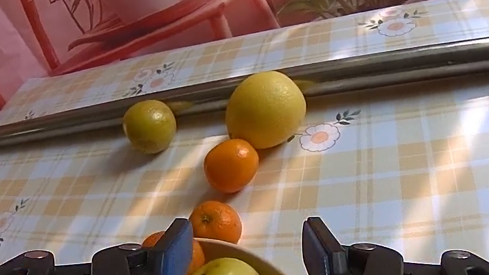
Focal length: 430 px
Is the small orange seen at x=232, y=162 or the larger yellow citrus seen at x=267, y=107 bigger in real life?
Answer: The larger yellow citrus
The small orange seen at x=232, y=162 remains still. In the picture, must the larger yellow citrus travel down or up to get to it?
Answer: Down
